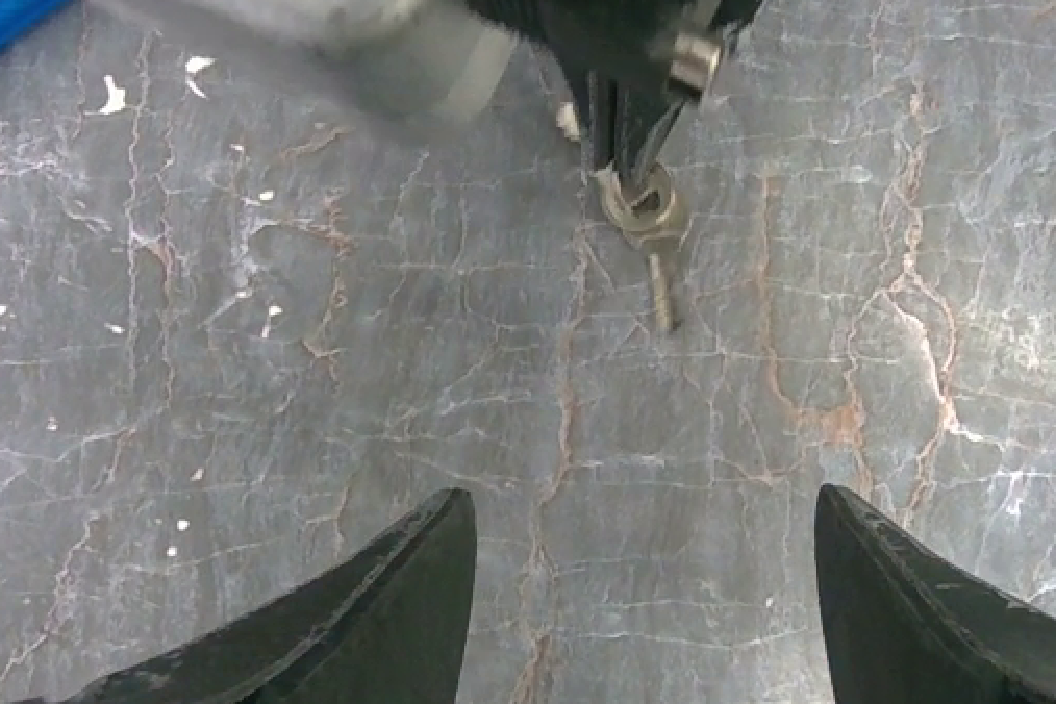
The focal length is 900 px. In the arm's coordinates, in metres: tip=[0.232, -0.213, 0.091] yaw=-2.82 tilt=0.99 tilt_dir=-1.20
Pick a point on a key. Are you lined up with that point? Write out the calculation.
Key: at (648, 217)
Spot straight below the gripper: (669, 503)
Gap right in the image ≈ -0.005 m
Gap up in the image ≈ 0.074 m
Image right, in the arm's axes = (cos(yaw), sin(yaw)) = (cos(-2.82), sin(-2.82)) = (-0.949, -0.316)
Image up, in the arm's axes = (-sin(yaw), cos(yaw)) = (0.316, -0.949)
Move = gap right × image right + gap up × image up = -0.005 × (-0.949, -0.316) + 0.074 × (0.316, -0.949) = (0.028, -0.069) m
Target = tip + move = (0.232, -0.213) + (0.028, -0.069) = (0.260, -0.282) m
Distance to move = √(0.028² + (-0.069)²) = 0.074 m
Lined up (within 0.02 m)? 0.074 ≥ 0.02, so no
